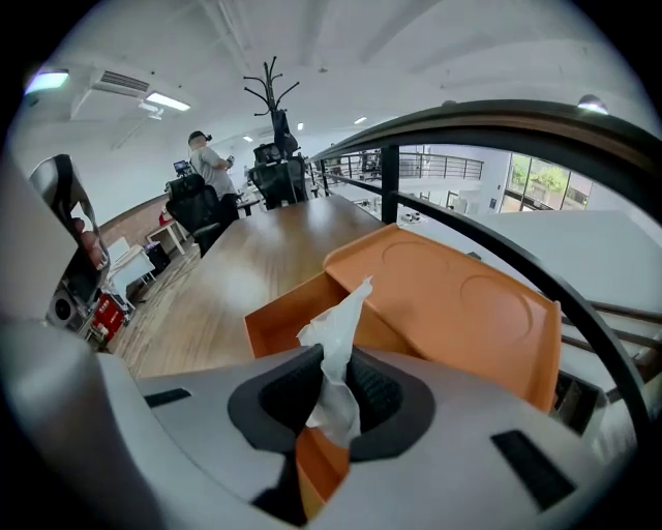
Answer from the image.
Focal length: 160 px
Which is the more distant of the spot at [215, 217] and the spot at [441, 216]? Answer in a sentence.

Between the spot at [215, 217] and the spot at [441, 216], the object deeper in the scene is the spot at [215, 217].

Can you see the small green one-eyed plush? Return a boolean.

False

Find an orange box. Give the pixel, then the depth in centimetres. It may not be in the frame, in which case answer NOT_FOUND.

[280, 316], 20.1 cm

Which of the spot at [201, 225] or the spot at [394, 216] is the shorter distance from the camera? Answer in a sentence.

Depth-wise, of the spot at [201, 225] and the spot at [394, 216], the nearer is the spot at [394, 216].

